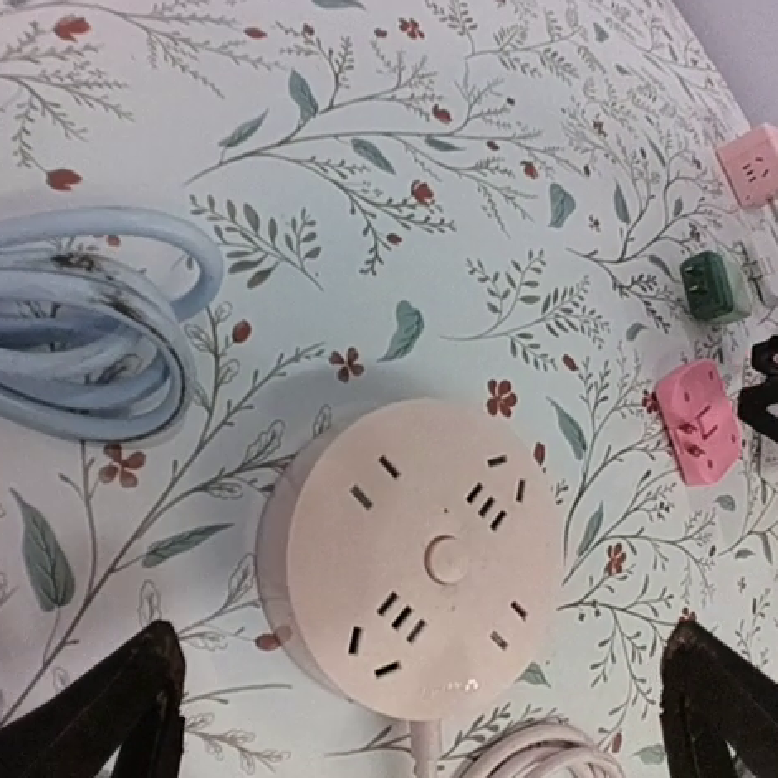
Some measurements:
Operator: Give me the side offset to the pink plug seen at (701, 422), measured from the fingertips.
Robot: right: 15.0 cm
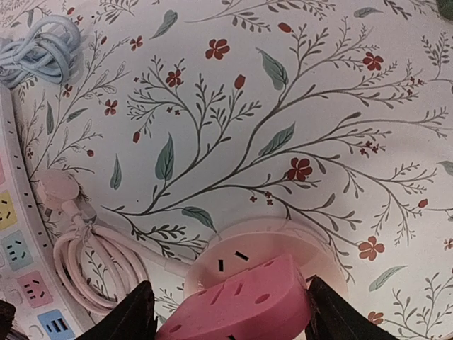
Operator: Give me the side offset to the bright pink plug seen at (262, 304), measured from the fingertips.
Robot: right: 1.1 cm
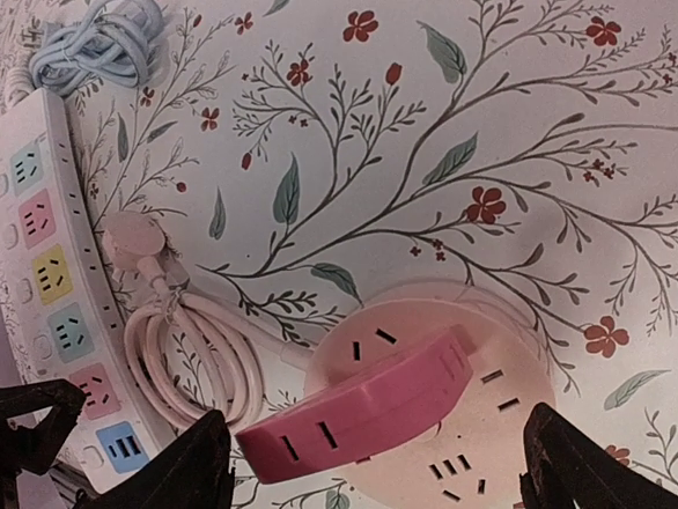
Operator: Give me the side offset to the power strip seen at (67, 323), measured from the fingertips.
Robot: left: 20.2 cm
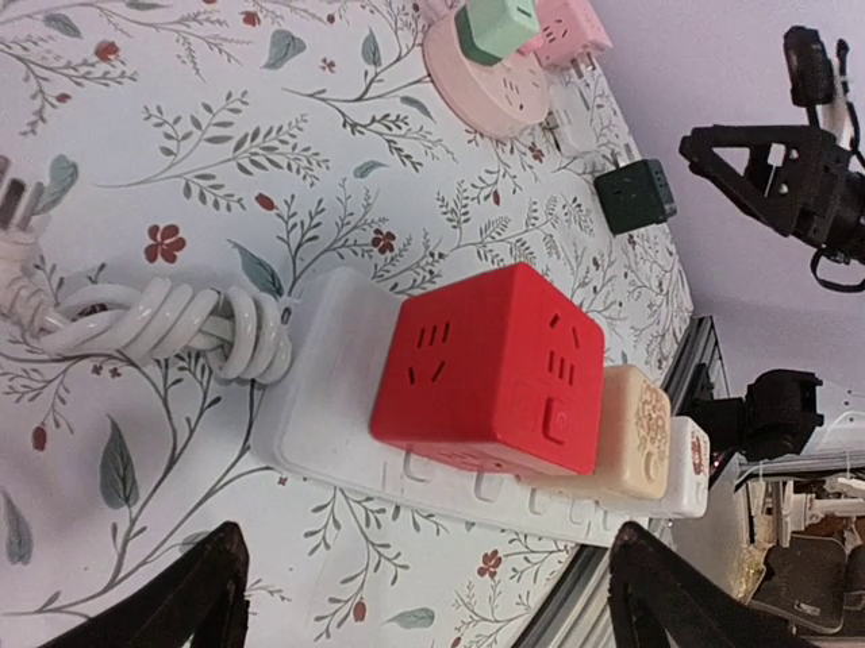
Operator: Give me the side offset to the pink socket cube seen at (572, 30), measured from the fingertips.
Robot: right: 12.6 cm
